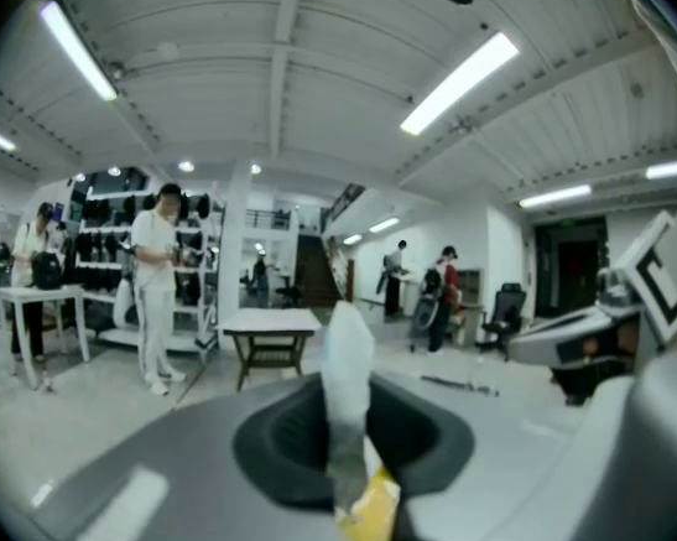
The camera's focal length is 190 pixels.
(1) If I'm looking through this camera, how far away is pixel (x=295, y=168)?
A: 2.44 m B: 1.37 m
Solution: A
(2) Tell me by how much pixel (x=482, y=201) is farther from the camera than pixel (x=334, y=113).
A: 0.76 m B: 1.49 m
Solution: A
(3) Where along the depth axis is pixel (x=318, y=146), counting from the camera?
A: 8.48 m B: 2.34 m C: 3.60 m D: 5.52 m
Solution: B
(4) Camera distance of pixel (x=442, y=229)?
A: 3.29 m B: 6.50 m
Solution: A
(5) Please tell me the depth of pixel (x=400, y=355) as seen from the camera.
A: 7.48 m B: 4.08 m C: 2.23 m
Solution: C
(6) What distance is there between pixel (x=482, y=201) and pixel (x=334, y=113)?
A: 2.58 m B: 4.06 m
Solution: A
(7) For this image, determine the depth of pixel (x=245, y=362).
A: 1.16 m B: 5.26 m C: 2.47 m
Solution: A
